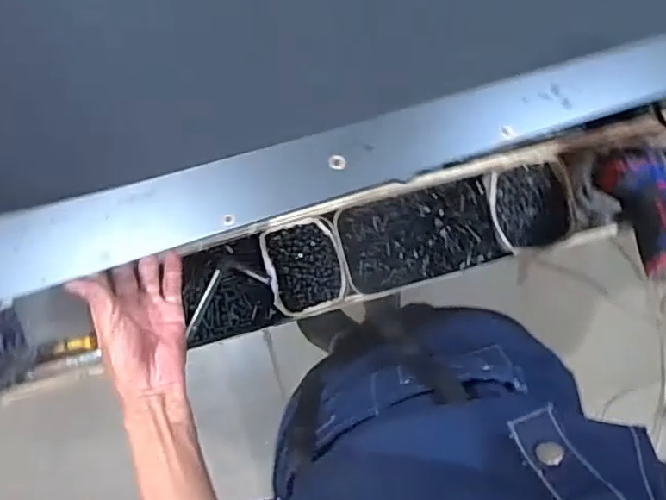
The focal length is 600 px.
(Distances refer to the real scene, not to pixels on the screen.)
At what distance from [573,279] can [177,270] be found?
1084mm

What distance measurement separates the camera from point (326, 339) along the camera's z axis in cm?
142.2

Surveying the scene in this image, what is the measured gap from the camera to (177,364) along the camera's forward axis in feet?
1.859

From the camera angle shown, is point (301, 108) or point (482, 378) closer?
point (482, 378)

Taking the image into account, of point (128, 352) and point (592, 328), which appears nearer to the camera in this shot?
point (128, 352)

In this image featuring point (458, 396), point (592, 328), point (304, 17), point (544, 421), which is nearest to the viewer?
point (544, 421)

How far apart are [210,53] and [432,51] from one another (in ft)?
0.894

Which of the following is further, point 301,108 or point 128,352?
point 301,108

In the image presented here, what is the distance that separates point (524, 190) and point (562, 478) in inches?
22.26

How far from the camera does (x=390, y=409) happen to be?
0.520 metres

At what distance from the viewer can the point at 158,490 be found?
510 mm

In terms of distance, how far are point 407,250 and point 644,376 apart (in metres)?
0.959

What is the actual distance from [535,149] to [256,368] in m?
0.927

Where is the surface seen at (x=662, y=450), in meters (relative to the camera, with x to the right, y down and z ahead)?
(0.818, 0.496, 1.488)

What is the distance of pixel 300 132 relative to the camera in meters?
0.772

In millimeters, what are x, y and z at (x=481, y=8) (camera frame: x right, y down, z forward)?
(177, -288, 716)

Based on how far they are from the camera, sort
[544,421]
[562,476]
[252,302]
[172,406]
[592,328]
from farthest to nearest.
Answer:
[592,328] > [252,302] > [172,406] > [544,421] > [562,476]

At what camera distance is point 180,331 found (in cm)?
58.5

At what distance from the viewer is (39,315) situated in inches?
22.57

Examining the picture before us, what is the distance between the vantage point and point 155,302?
0.593 meters

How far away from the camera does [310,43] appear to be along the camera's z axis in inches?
29.09

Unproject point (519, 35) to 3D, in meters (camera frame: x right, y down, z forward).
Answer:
(0.220, -0.254, 0.711)

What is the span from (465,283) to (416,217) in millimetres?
669
